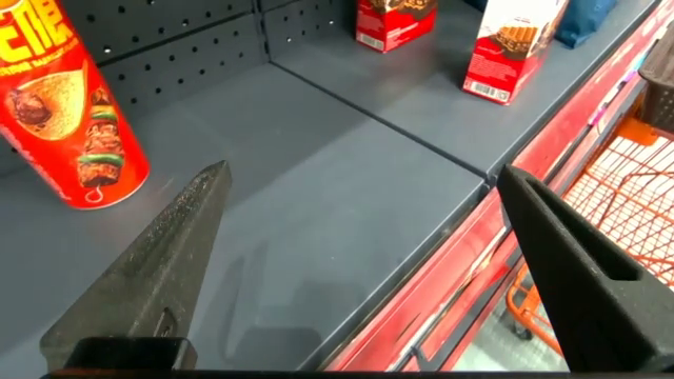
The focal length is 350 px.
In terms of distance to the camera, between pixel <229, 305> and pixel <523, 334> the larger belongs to pixel <523, 334>.
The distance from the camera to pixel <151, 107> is 0.358 m.
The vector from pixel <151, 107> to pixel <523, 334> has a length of 1.092 m.
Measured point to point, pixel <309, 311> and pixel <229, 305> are 0.051 m apart.
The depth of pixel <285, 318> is 0.209 m.
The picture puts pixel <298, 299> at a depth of 0.217 m.
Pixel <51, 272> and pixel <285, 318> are 0.169 m apart.
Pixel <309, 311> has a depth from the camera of 0.211 m.
